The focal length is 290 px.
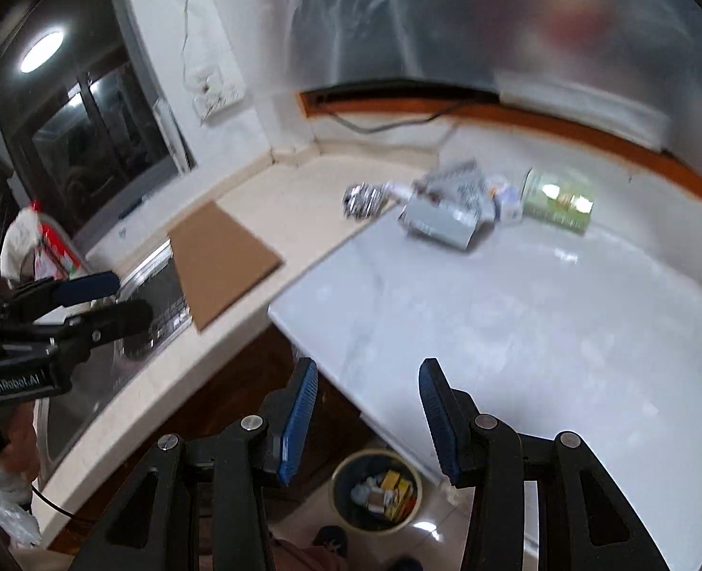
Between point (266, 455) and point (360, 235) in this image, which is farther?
point (360, 235)

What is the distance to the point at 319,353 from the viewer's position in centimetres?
33.7

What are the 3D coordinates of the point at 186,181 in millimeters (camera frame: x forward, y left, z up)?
(775, 522, 328)

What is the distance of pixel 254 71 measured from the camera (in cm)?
61.5

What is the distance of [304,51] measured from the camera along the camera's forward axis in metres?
0.452

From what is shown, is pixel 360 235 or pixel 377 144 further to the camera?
pixel 377 144

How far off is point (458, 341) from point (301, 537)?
95.0 cm

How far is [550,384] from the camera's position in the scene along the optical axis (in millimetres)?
230

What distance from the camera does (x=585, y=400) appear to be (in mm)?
203

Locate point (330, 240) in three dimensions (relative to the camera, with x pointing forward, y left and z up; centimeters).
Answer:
(48.0, 3.4, 7.5)

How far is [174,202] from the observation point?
776mm

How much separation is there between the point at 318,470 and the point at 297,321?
0.671m

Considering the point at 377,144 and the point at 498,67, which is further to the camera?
the point at 377,144

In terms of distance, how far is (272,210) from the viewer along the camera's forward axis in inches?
24.83

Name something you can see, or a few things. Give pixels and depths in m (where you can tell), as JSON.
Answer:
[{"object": "brown cabinet door", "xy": [240, 398], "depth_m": 0.453}, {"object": "window", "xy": [93, 131]}]

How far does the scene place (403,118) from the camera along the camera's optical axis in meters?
0.526

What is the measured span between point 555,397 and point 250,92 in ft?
3.332

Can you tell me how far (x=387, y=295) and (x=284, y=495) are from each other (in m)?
0.797
